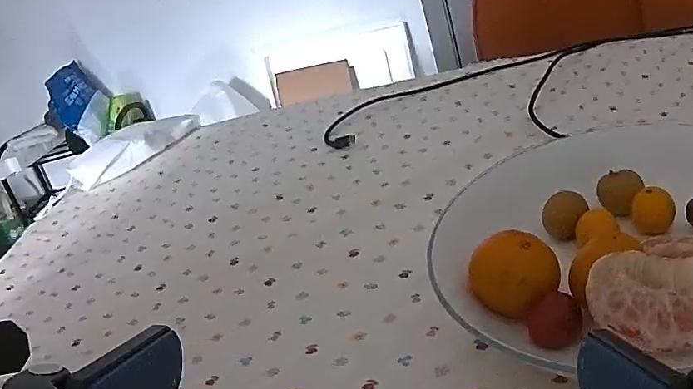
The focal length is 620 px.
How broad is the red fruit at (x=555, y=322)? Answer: 24 mm
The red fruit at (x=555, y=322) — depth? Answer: 255 mm
